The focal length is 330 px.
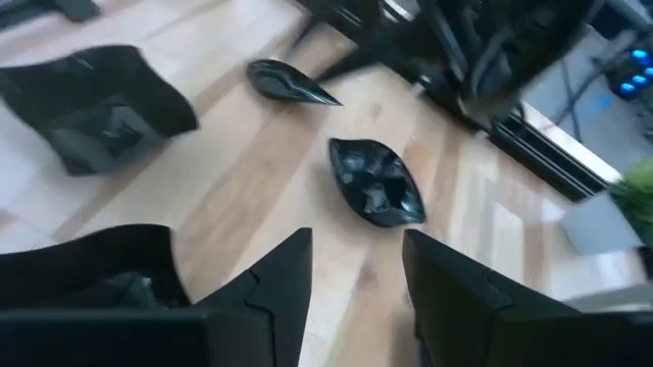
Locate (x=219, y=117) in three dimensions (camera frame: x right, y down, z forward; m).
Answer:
(-0.093, -0.059, 0.288)

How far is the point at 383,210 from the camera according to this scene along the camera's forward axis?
0.928ft

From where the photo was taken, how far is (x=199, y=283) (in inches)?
8.43

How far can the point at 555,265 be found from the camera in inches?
15.11

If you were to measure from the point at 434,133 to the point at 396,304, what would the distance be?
233 mm

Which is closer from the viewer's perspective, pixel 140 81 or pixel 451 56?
pixel 451 56

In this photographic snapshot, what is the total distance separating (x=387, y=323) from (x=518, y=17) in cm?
22.0

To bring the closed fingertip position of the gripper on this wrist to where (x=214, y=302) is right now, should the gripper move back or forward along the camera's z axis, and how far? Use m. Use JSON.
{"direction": "back", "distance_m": 0.048}

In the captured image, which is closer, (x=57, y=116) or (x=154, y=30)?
(x=57, y=116)

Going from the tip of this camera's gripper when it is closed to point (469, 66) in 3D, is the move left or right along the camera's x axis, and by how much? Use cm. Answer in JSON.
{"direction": "right", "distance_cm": 7.0}

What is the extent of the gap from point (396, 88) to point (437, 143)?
0.296ft

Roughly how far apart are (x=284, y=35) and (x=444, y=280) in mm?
376

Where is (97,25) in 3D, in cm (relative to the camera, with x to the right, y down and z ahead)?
(-19.7, -13.7, 28.2)

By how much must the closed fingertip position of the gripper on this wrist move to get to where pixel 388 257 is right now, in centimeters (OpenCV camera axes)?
(4.3, 4.4, 17.8)

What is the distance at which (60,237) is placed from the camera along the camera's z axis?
19.4 cm

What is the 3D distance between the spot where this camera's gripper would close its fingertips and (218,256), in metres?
0.149

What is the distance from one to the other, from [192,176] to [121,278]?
85 millimetres

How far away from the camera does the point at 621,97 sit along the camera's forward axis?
11.368ft

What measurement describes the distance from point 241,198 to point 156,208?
0.059 meters

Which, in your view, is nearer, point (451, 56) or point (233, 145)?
point (451, 56)

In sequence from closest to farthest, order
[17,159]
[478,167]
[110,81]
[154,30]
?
1. [17,159]
2. [110,81]
3. [154,30]
4. [478,167]

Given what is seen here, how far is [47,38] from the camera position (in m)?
0.256

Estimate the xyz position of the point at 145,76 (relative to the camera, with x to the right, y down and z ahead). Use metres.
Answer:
(-0.133, -0.080, 0.242)

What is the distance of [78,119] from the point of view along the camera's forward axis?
9.14 inches

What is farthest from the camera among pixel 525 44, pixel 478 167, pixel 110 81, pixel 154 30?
pixel 478 167

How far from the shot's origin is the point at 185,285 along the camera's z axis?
211 mm

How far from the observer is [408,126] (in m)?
0.399
